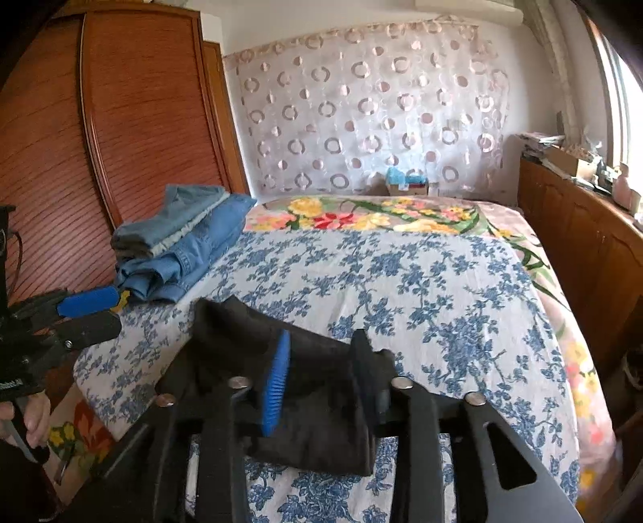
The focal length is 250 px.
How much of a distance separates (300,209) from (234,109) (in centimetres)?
148.7

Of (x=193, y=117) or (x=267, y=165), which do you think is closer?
(x=193, y=117)

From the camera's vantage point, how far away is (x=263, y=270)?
1.378 feet

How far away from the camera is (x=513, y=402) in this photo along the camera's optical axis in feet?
0.538

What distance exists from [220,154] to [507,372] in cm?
142.1

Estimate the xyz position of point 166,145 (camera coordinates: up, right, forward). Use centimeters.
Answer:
(57.5, -65.8, 82.9)

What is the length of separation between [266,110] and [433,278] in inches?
83.42

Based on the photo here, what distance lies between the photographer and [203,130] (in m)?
1.009

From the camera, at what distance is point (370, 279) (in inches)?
13.91

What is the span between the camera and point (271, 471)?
0.538ft

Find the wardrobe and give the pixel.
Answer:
[120,120]

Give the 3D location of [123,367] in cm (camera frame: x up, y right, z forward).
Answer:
(-12.3, -26.8, 25.1)

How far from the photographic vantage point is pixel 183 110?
860 mm

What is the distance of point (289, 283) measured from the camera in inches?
14.81

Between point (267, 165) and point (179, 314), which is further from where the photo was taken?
point (267, 165)

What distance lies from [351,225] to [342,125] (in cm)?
114.7

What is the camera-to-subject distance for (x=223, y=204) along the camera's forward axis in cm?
45.0

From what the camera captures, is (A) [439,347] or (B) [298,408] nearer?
(B) [298,408]
